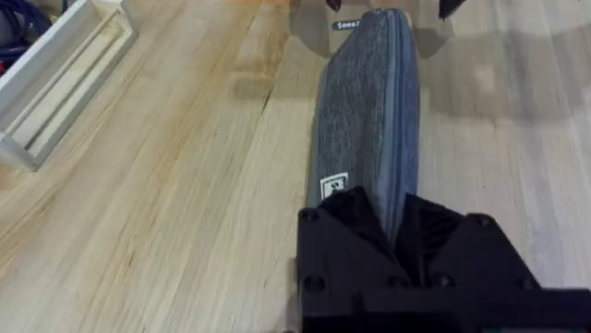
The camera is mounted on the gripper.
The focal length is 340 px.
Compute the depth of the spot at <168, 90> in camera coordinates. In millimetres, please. Its depth is about 326 millimetres.
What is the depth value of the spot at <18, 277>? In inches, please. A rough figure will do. It's about 9 inches away.
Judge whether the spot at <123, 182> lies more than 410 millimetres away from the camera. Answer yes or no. no
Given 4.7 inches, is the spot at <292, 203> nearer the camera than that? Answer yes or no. no
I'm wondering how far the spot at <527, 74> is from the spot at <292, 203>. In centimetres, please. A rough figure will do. Roughly 28 centimetres in a straight line.
